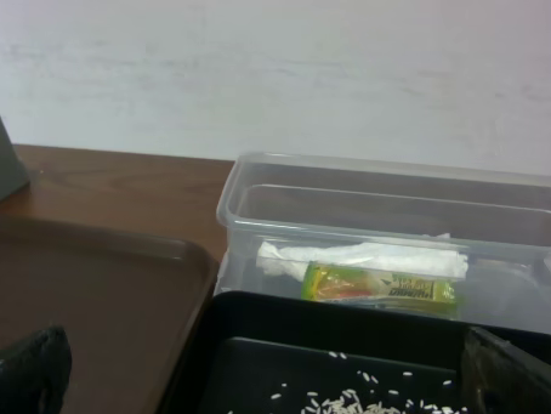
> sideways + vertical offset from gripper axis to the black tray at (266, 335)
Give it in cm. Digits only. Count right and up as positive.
0.5, -14.4
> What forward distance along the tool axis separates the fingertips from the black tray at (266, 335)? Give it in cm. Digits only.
17.2
